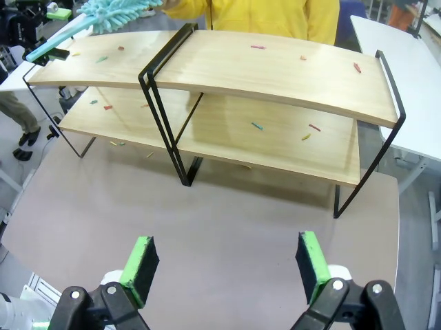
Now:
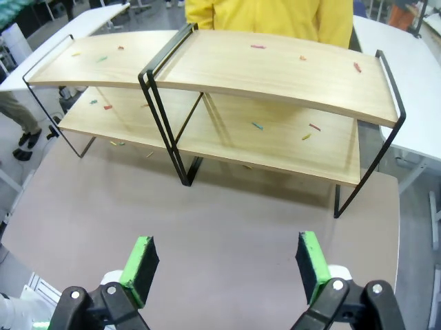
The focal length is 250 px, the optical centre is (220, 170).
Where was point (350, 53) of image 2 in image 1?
[350, 53]
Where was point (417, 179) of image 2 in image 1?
[416, 180]
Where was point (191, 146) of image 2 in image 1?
[190, 146]
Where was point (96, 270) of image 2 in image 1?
[96, 270]
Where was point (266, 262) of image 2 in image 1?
[265, 262]
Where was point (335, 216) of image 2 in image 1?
[335, 216]
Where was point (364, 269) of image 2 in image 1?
[364, 268]
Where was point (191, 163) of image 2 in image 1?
[191, 164]
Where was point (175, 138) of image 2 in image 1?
[175, 138]
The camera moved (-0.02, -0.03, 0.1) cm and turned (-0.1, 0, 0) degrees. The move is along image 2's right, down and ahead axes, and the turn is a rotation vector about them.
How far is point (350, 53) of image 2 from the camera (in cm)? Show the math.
In image 1: (350, 53)
Lens distortion: too large to triangulate
Depth by eye ≈ 39.7 cm
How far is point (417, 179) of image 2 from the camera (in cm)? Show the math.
In image 1: (416, 180)
Lens distortion: too large to triangulate
Depth by eye ≈ 144.7 cm
